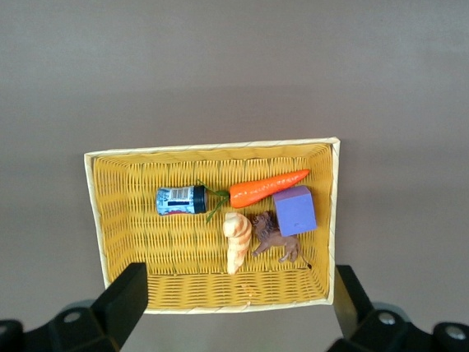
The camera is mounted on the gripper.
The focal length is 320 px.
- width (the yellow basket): 383 mm
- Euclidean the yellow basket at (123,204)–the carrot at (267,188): 252 mm
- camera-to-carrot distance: 532 mm
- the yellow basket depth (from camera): 550 mm
